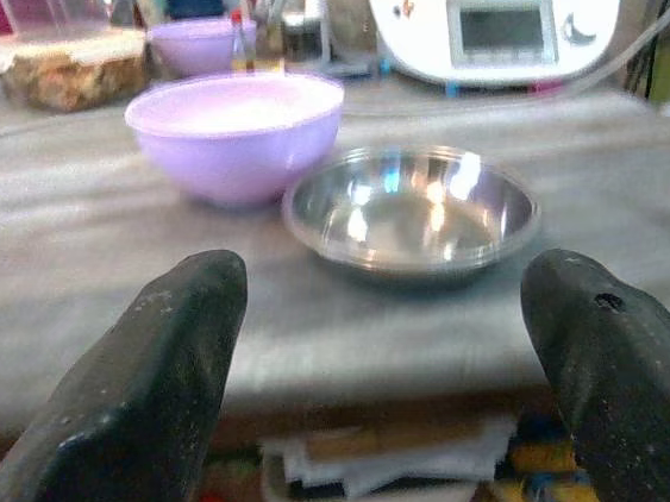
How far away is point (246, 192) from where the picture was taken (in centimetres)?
31.2

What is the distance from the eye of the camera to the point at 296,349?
0.716 ft

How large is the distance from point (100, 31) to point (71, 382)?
2.100ft

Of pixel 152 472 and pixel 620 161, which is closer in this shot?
pixel 152 472

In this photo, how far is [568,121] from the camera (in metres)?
0.451

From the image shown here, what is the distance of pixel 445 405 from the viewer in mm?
211

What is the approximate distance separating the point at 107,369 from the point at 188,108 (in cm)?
33.0

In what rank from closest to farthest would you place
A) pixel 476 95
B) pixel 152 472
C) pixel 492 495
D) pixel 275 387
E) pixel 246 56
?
pixel 152 472, pixel 275 387, pixel 476 95, pixel 246 56, pixel 492 495

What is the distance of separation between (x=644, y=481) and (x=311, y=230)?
0.206 meters

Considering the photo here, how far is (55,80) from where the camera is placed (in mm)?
536

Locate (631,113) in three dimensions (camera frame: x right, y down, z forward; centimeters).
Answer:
(29.1, -13.5, 46.2)

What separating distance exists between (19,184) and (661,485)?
444 mm

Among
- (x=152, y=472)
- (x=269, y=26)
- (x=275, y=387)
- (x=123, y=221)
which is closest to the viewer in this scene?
(x=152, y=472)

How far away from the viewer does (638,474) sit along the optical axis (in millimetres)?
63

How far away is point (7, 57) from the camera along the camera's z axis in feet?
1.735

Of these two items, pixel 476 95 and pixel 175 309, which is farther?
pixel 476 95

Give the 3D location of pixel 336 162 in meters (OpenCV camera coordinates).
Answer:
(0.001, -0.056, 0.310)

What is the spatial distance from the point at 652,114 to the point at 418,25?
0.262m

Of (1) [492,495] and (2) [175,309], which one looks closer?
(2) [175,309]

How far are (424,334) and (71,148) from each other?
393mm

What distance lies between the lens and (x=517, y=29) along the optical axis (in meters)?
0.532

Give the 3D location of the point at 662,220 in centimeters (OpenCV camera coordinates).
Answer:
(20.2, -1.9, 28.9)

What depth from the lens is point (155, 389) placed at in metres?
0.062
